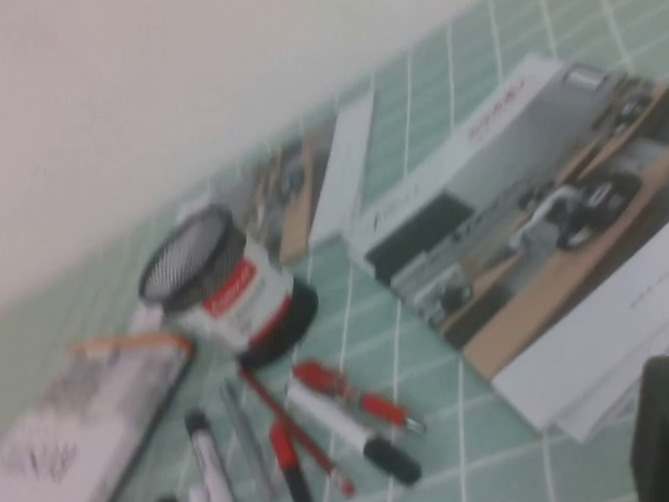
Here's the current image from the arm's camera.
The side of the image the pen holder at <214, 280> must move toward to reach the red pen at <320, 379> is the right.
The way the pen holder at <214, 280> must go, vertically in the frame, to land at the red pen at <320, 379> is down.
